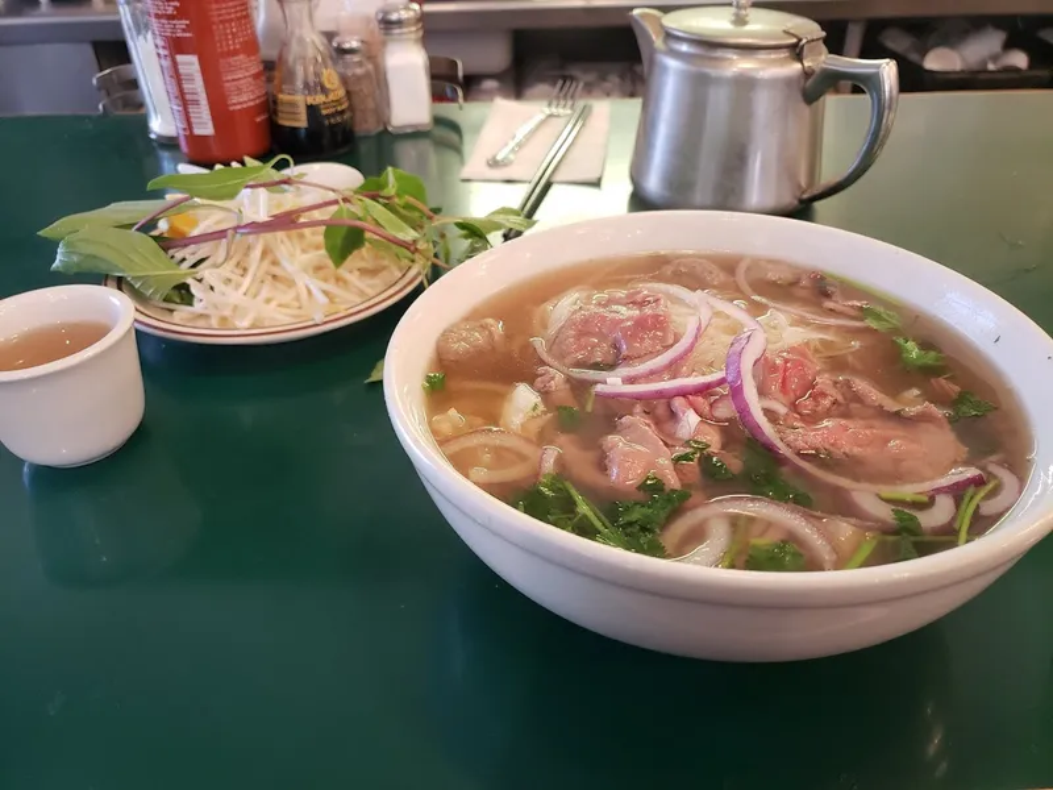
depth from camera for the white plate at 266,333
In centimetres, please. 65.6 centimetres
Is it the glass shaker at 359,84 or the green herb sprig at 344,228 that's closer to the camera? the green herb sprig
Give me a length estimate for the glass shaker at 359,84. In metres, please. 0.083 metres
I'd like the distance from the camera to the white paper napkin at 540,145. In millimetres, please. 950 millimetres
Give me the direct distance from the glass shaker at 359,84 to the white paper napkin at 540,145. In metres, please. 0.158 metres
